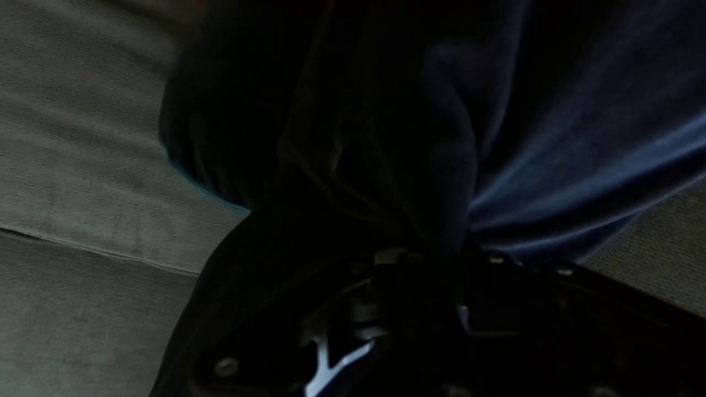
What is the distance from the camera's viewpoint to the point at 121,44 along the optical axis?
404 millimetres

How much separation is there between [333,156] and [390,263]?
82 millimetres

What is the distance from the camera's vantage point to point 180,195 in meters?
0.50

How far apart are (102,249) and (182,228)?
0.10 meters

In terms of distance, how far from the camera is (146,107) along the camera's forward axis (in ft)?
1.44

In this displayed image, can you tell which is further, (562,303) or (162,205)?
(162,205)

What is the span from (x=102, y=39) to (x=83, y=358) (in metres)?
0.47

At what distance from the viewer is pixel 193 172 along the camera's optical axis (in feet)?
1.16

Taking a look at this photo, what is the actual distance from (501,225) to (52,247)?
22.13 inches

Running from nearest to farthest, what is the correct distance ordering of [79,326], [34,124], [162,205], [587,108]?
1. [587,108]
2. [34,124]
3. [162,205]
4. [79,326]

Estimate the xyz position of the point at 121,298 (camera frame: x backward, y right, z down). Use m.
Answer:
(-0.568, -0.329, 0.138)

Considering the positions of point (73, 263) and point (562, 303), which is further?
point (73, 263)

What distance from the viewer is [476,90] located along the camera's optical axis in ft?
0.52

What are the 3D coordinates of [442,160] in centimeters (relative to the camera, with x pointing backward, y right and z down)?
(-15.5, 3.3, -1.5)

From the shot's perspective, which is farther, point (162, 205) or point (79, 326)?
point (79, 326)

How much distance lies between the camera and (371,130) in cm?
17.5

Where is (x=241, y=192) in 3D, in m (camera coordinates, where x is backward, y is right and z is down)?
(-0.342, -0.096, -0.007)

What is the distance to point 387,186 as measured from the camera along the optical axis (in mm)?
169

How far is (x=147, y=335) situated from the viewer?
610 mm

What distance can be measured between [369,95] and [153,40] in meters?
0.33

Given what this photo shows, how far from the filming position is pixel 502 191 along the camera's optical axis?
16.3 centimetres

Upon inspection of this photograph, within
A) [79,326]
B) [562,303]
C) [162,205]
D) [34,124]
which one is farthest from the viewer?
[79,326]

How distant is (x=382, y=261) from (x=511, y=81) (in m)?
0.09
